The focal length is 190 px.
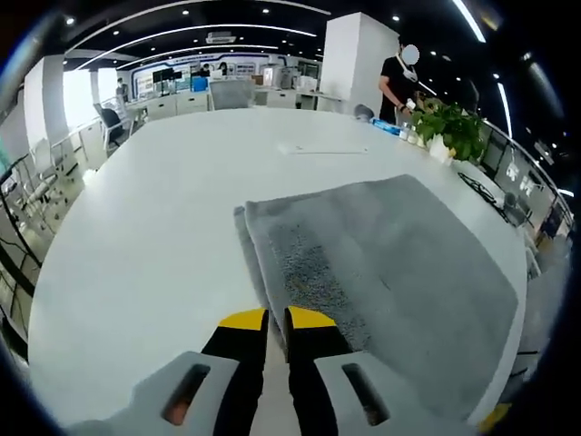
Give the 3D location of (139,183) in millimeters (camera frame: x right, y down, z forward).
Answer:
(-247, -66, 255)

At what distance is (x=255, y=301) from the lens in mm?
143

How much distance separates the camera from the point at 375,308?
0.142m

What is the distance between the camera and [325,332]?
3.06 inches

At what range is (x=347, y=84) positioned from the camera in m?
2.557

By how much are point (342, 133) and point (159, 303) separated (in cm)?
65.5

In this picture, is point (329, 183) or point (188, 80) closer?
point (329, 183)

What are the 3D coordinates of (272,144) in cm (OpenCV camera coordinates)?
(-2.6, -17.2, 40.9)

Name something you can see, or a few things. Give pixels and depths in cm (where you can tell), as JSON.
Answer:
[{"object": "white pillar", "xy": [350, 60]}, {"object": "big white table", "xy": [162, 201], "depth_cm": 22.5}, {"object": "green potted plant", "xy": [452, 132]}]

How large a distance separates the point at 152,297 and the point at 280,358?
0.379ft

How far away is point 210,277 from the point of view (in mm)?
154

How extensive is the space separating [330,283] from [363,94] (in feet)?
11.697

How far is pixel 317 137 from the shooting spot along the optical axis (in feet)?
1.606

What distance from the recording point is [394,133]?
0.802 m

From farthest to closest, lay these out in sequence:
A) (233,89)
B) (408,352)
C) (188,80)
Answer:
1. (188,80)
2. (233,89)
3. (408,352)

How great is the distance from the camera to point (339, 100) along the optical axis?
276.4 centimetres

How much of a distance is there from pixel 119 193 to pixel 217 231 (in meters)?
0.213

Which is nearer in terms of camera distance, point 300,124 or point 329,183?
point 329,183
